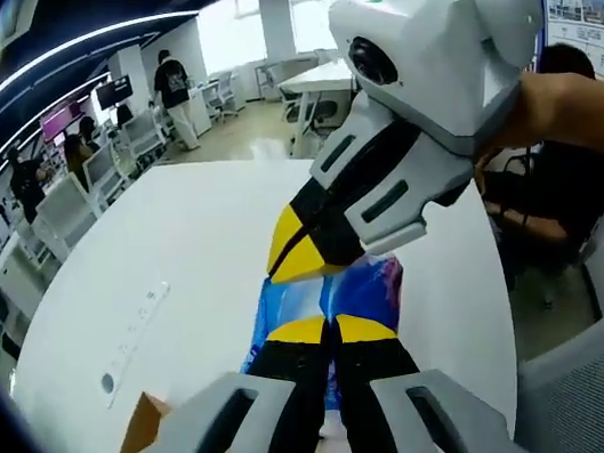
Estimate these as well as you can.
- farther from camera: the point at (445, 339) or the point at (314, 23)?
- The point at (314, 23).
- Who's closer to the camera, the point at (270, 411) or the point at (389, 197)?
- The point at (270, 411).
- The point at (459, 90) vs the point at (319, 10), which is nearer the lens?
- The point at (459, 90).
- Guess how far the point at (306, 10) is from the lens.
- 311.5 cm.
